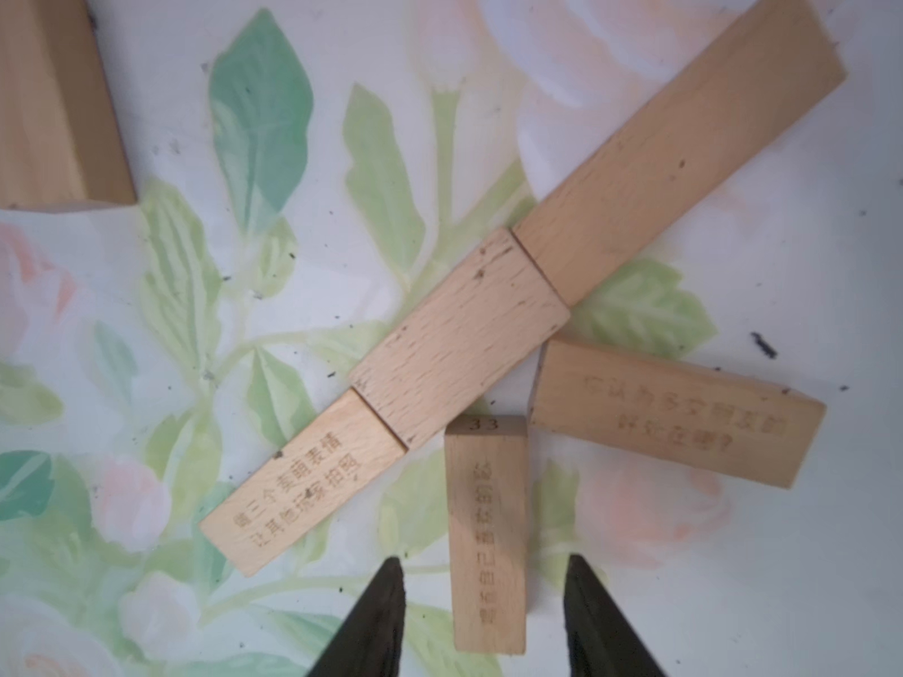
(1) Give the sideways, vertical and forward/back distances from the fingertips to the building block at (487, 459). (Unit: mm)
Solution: 1 mm to the right, 9 mm up and 27 mm forward.
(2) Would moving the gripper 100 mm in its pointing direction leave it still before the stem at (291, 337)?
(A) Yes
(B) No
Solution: (B)
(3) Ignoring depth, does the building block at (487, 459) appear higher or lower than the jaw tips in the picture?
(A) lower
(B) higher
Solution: (B)
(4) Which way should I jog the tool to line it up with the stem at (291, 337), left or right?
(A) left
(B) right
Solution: (A)
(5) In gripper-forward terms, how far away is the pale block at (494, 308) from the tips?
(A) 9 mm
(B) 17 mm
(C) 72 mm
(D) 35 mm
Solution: (D)
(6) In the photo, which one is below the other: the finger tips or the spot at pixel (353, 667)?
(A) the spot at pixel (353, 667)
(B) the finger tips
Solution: (A)
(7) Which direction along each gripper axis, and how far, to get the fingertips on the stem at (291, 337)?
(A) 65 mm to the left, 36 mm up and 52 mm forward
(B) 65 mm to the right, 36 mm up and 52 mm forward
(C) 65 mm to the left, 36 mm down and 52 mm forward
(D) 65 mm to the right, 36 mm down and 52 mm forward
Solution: (A)
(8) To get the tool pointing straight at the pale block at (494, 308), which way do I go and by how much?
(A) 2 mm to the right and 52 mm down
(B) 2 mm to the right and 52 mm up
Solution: (B)
